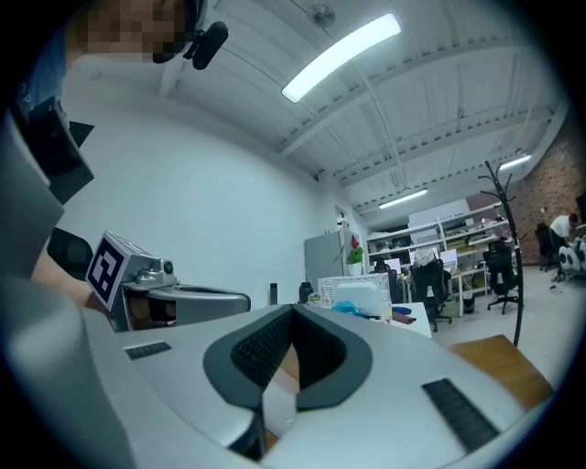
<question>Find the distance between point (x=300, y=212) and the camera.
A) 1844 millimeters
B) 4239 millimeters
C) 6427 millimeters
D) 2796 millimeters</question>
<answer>A</answer>
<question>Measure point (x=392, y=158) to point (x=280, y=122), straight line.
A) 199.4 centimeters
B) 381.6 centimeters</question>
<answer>A</answer>
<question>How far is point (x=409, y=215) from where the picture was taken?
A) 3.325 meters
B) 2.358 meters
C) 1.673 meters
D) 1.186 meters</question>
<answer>A</answer>
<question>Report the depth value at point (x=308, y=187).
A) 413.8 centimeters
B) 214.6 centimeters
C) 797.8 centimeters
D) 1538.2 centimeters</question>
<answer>B</answer>
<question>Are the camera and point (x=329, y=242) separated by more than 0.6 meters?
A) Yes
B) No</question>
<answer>A</answer>
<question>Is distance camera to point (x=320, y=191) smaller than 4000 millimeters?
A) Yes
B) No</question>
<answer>A</answer>
